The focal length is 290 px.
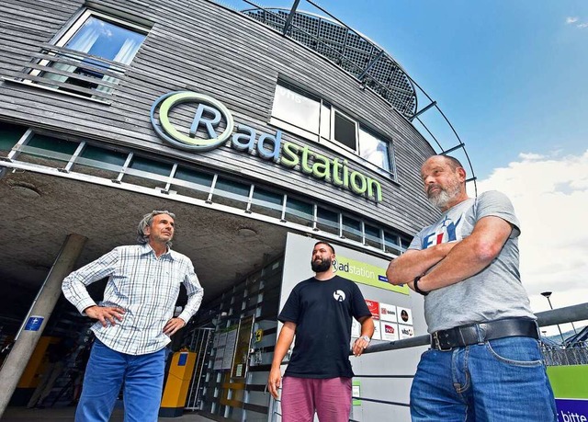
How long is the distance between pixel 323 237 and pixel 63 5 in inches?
294

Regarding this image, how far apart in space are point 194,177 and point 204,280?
13.5 ft

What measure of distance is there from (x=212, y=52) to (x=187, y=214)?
3.87m

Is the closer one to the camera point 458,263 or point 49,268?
point 458,263

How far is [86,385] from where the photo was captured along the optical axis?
1.76 metres

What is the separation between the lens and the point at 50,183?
479cm

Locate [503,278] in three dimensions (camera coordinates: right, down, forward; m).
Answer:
(0.79, 0.25, 1.09)

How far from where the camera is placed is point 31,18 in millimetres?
5770

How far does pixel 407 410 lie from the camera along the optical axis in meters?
5.35

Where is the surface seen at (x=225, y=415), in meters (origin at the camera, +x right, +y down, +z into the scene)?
(-1.45, 4.33, 6.11)

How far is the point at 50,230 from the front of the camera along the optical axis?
6.25m

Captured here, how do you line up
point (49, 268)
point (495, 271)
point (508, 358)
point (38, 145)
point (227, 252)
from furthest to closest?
point (49, 268) > point (227, 252) > point (38, 145) > point (495, 271) > point (508, 358)

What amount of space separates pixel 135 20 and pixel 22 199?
4539 millimetres

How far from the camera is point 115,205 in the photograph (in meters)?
5.28

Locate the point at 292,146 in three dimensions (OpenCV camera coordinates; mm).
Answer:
(-30, -1400, 6258)

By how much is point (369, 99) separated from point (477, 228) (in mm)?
8815

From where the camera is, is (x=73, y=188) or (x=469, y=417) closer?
(x=469, y=417)

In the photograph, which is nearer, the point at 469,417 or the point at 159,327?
the point at 469,417

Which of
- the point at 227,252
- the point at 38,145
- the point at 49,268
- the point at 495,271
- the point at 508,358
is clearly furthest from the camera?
the point at 49,268

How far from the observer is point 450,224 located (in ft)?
4.50

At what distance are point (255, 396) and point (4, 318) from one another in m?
13.4

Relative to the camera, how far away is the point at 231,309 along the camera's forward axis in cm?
791

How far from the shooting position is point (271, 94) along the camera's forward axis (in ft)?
22.1
